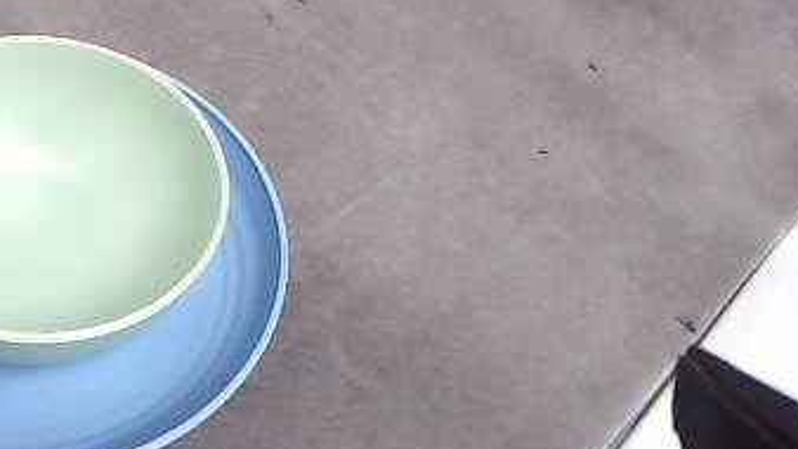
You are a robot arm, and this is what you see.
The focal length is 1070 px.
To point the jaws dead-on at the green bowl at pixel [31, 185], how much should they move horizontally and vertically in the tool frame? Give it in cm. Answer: left: 10.6cm and down: 10.9cm
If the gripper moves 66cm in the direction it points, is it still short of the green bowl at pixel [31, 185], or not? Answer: no
